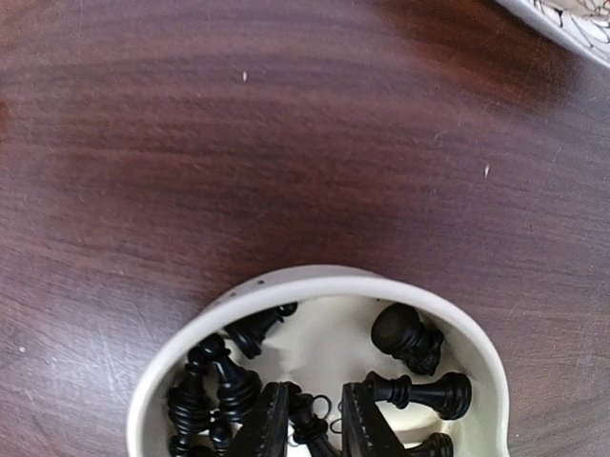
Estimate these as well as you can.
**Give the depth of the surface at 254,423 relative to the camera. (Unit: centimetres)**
About 6.8 cm.

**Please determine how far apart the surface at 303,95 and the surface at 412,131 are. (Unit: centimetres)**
About 4.5 cm.

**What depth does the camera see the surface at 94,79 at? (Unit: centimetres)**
About 10.9 cm.

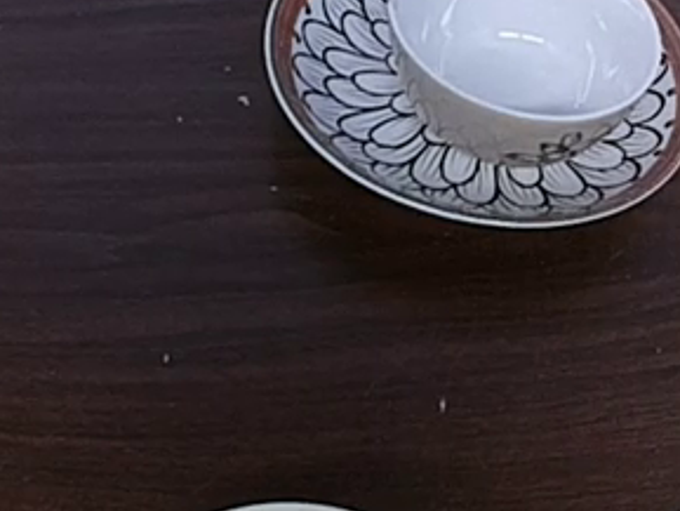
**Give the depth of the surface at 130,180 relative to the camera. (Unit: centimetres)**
About 34.8 cm.

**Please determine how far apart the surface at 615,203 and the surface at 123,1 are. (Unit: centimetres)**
About 27.9 cm.

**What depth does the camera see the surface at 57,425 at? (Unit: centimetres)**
About 28.6 cm.

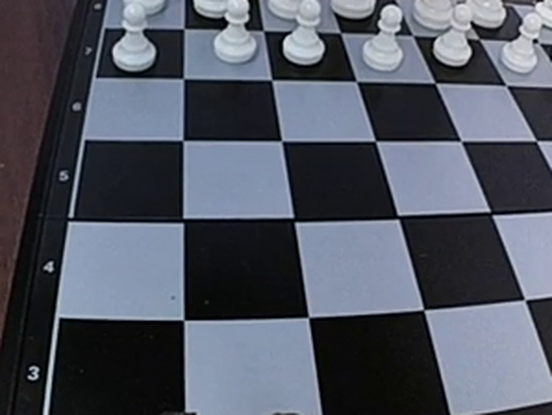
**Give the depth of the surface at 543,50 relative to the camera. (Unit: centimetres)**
About 25.8 cm.

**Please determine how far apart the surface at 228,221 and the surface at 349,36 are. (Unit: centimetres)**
About 10.8 cm.

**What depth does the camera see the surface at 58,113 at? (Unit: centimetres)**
About 19.8 cm.

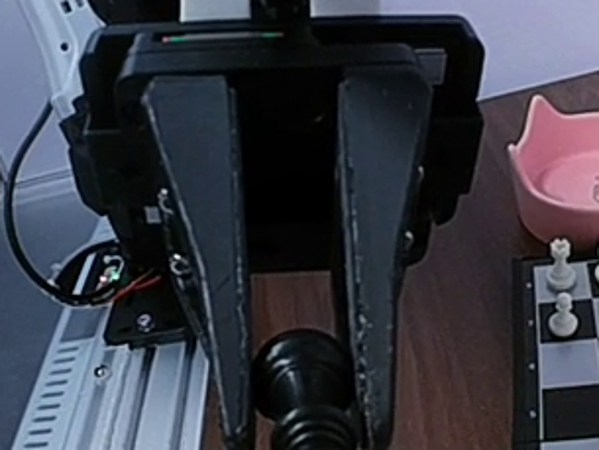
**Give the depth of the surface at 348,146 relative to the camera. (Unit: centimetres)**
About 13.4 cm.

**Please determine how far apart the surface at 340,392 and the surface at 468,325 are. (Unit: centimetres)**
About 29.4 cm.

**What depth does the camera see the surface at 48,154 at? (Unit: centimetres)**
About 70.0 cm.

